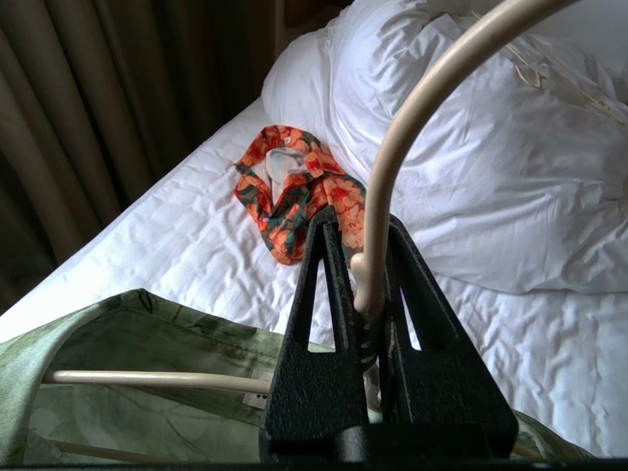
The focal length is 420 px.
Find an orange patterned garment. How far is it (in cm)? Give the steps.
Pixel: (296, 190)
Edges: (255, 224), (344, 169)
Apparent span = √((344 − 255)² + (224 − 169)²) = 105 px
Real span ≈ 22.9 cm
Depth = focal length × real span / apparent span = 420 × 22.9 / 105 = 91.6 cm
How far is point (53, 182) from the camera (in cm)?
136.7
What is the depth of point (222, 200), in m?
0.985
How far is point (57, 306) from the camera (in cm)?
77.4
